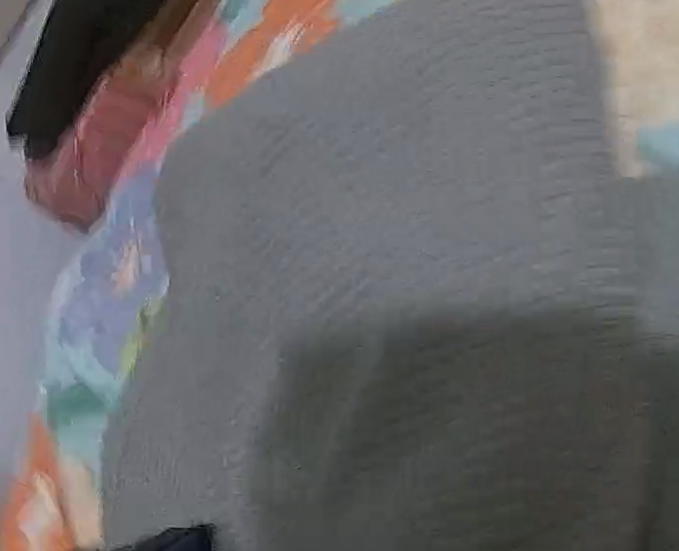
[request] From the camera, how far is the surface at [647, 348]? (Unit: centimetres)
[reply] Seen from the camera, the surface at [647, 348] lies at a depth of 12.3 centimetres.
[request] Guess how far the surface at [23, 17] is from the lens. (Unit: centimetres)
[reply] The z-distance from the camera to the surface at [23, 17] is 85.4 centimetres.
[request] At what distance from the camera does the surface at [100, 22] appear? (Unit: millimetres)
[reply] The distance between the lens and the surface at [100, 22] is 646 millimetres.
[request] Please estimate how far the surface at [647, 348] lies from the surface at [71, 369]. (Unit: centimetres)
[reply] Going straight from the surface at [647, 348] to the surface at [71, 369] covers 40.9 centimetres.
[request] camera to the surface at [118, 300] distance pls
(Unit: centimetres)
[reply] The surface at [118, 300] has a depth from the camera of 46.8 centimetres.
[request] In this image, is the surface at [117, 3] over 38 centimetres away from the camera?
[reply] yes
